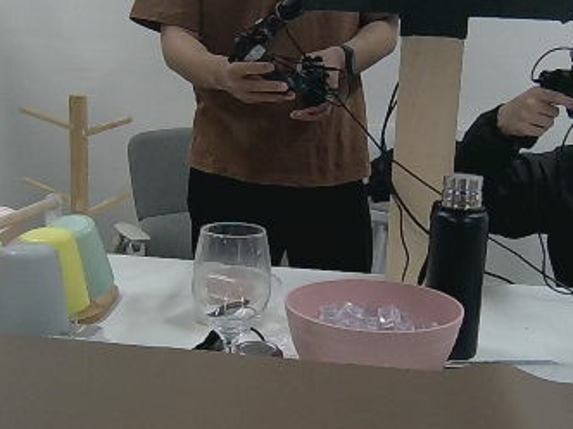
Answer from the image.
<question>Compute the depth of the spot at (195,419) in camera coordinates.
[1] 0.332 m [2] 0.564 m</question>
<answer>[2] 0.564 m</answer>
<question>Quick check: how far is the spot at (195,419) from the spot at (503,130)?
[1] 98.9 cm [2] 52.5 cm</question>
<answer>[1] 98.9 cm</answer>
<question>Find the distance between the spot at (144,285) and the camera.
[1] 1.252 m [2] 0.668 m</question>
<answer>[1] 1.252 m</answer>
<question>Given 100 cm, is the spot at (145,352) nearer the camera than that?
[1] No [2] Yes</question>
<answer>[2] Yes</answer>
